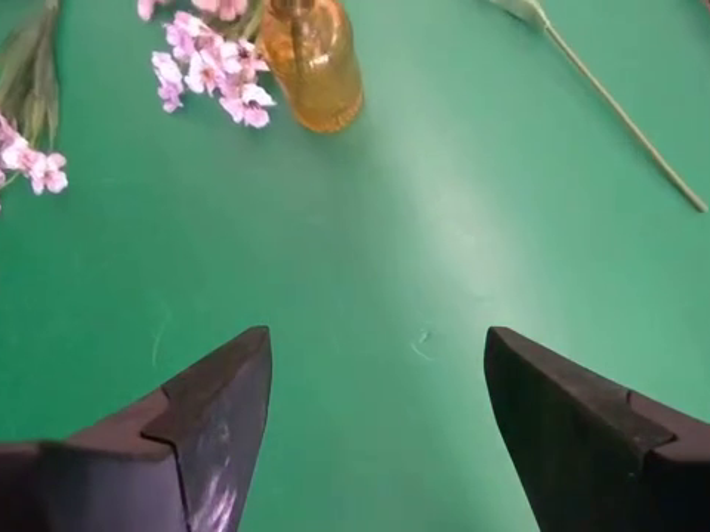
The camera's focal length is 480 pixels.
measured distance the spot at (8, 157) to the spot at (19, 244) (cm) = 8.2
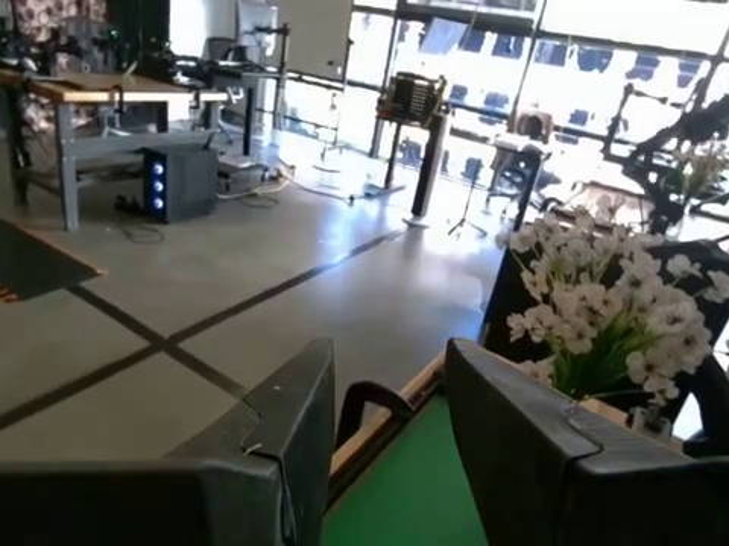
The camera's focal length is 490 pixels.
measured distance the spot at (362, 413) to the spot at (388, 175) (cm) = 455.9
